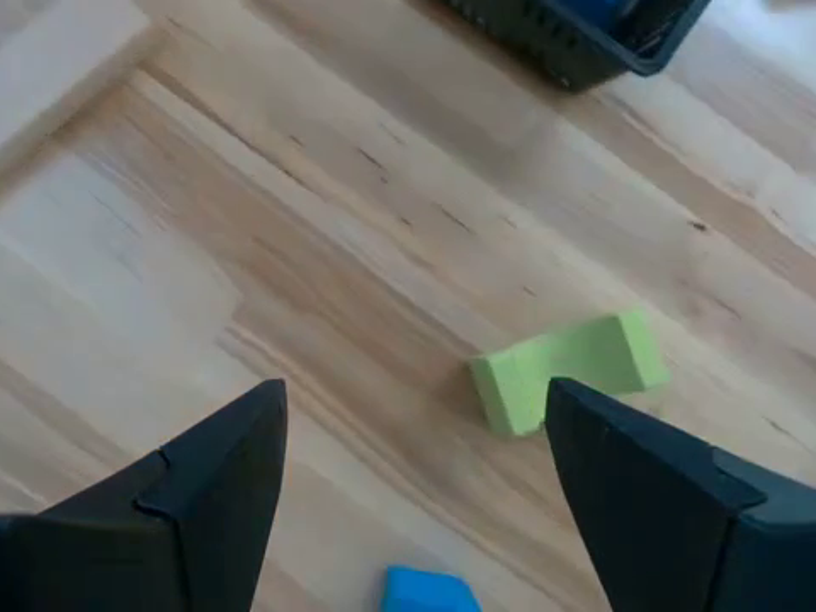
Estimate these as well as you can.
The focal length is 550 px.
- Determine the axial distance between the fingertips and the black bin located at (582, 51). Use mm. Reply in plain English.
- Ignoring sideways offset, the black bin located at (582, 51) is ahead of the fingertips along the approach axis by 118 mm.
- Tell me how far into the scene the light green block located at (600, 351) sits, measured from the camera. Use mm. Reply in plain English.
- The camera's distance to the light green block located at (600, 351) comes out to 203 mm.
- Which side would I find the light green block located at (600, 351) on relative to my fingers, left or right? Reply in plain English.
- Relative to the end effector, the light green block located at (600, 351) falls on the right.
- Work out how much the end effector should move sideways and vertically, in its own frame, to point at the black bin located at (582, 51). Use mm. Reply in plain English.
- Aligning the claw with the black bin located at (582, 51) in the tool frame takes 65 mm right and 73 mm up.
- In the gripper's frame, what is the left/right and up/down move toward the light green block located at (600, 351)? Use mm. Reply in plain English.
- To line the gripper up with the light green block located at (600, 351) in its own frame, it should move 75 mm right and 30 mm down.
